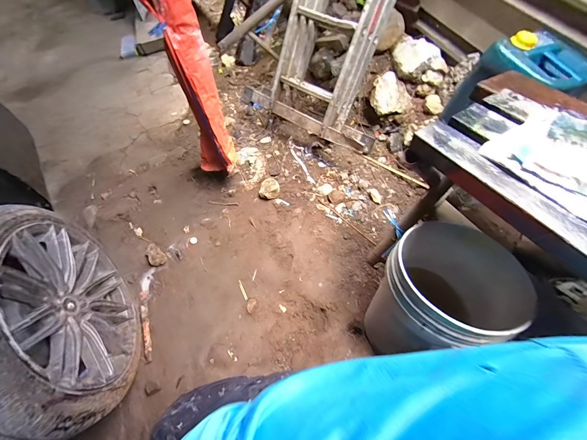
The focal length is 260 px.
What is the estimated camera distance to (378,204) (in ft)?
3.959

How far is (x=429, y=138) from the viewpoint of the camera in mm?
577

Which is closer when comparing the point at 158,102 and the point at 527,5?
the point at 527,5

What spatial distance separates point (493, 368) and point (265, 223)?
41.84 inches

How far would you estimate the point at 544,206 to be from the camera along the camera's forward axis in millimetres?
446

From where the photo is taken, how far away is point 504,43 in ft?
2.781

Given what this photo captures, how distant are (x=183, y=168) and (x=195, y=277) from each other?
0.558 metres

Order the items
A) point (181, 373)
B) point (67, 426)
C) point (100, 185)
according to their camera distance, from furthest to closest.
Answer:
point (100, 185) > point (181, 373) > point (67, 426)

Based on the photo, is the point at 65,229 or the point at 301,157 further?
the point at 301,157

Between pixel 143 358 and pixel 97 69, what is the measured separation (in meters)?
2.107

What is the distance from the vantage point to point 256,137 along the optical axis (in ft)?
4.792

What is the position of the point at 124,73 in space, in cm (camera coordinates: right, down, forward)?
(-122.6, -106.2, 188.1)

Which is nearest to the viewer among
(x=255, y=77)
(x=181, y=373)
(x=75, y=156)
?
(x=181, y=373)

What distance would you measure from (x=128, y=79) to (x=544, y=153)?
230.5cm

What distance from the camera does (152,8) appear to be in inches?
26.45

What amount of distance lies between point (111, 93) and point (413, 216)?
2094mm

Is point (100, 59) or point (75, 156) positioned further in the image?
point (100, 59)

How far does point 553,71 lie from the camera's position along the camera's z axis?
81.5cm

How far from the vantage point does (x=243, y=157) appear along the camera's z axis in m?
1.353

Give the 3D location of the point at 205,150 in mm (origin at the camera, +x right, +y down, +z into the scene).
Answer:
(-367, -289, 1077)

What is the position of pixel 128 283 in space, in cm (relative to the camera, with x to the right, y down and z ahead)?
(-67.0, 25.9, 105.1)

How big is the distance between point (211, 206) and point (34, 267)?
658 mm

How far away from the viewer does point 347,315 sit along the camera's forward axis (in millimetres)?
917
